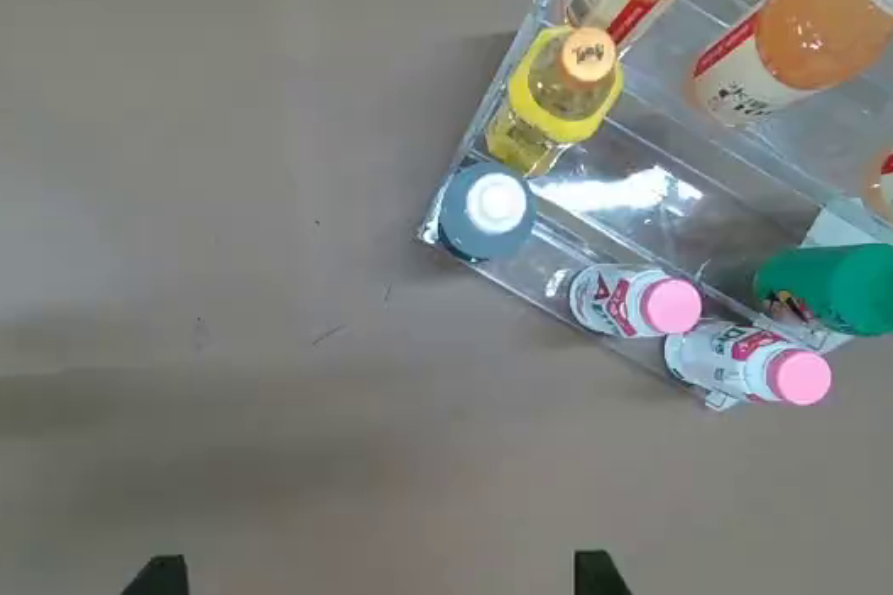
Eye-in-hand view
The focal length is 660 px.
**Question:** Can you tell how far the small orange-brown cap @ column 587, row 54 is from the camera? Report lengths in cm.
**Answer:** Roughly 33.8 centimetres.

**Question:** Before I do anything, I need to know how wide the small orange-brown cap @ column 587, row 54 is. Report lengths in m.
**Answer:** I'd put it at 0.030 metres.

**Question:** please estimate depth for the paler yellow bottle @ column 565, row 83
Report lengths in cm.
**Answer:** 35.0 centimetres from the camera.

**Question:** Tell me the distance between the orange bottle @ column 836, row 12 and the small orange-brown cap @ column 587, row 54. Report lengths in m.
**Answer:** Just about 0.113 metres.

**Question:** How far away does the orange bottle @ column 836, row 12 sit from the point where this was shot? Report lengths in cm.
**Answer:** It's 30.3 centimetres away.

